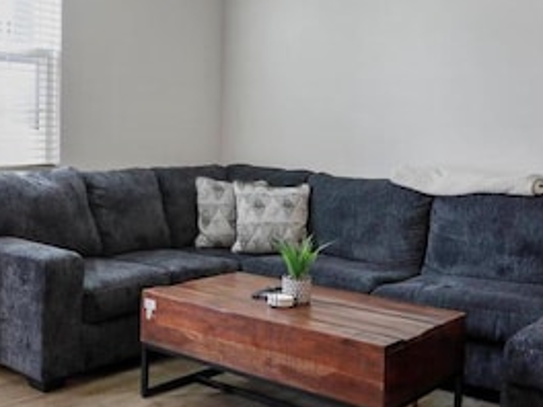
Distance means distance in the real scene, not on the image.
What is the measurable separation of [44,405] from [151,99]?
2.42 meters

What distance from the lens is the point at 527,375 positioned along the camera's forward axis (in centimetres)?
292

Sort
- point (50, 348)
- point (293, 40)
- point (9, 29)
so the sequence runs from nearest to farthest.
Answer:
point (50, 348)
point (9, 29)
point (293, 40)

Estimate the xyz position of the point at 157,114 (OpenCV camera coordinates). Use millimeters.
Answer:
(-775, -606, 5071)

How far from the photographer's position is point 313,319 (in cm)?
300

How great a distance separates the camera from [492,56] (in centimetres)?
444

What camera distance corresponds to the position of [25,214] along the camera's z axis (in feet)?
12.4

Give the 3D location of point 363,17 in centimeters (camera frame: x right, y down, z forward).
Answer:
(56, -118, 488)

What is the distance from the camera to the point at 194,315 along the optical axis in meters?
3.15

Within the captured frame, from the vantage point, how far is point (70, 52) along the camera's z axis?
4.43m

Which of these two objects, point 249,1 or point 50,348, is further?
point 249,1

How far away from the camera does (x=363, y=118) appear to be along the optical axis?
494 centimetres

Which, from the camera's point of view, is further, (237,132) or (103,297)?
(237,132)

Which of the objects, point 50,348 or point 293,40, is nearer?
point 50,348

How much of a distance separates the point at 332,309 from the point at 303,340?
1.11ft

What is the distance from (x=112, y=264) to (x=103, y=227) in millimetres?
384

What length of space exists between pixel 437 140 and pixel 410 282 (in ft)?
3.62

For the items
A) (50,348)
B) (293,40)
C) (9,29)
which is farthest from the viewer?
(293,40)

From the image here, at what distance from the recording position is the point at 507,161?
4457 mm

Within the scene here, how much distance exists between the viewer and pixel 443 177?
434 centimetres

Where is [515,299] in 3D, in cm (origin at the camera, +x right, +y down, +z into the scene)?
(103, 40, 359)

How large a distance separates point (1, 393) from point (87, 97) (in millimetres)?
1986

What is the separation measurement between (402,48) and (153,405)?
266 centimetres
